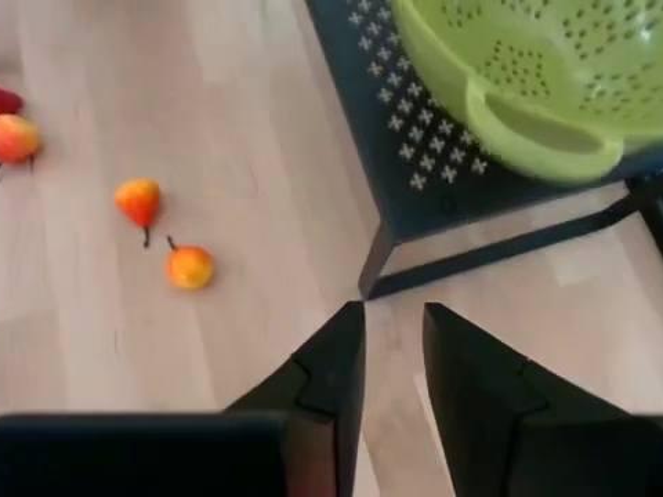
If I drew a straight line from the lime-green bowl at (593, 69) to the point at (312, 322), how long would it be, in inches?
They're about 9 inches apart.
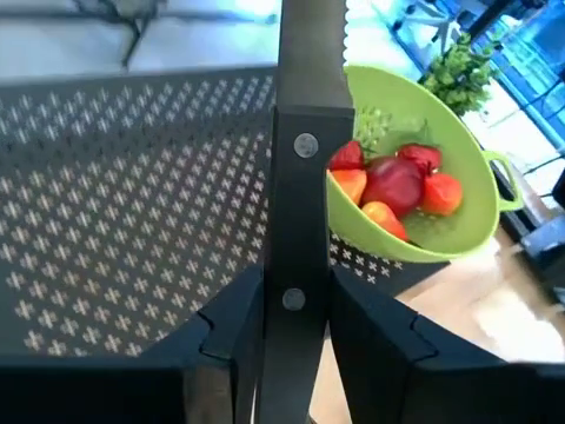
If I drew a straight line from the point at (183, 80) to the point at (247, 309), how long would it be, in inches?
They're about 10 inches apart.
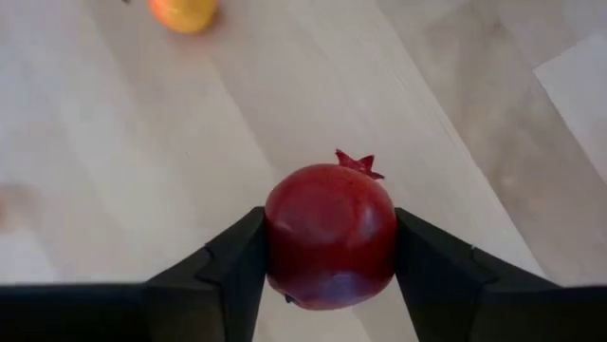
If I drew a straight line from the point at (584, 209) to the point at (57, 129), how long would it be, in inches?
They're about 11 inches apart.
